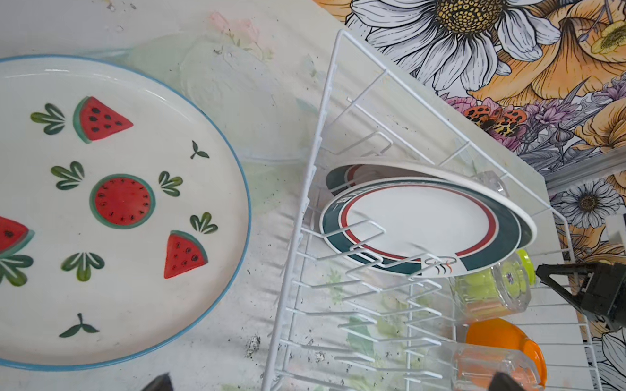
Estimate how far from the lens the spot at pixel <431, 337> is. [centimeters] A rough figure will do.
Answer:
39 centimeters
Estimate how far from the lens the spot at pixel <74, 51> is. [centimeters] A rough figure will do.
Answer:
29 centimeters
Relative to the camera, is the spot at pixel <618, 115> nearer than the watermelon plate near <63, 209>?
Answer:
no
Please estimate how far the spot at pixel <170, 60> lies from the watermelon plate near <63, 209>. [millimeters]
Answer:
174 millimeters
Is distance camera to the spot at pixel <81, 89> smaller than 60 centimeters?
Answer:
yes
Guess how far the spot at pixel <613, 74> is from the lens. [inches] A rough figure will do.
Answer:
22 inches
